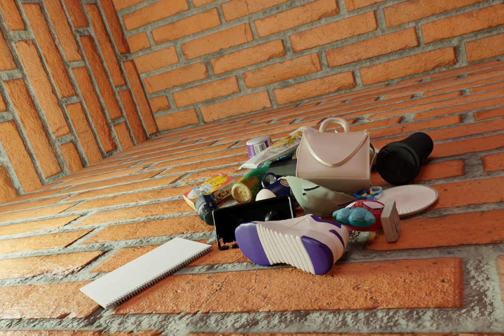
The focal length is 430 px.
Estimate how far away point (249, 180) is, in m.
1.254
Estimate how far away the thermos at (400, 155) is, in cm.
109.5
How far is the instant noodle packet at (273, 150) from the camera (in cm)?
122.3
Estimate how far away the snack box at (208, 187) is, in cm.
132.6
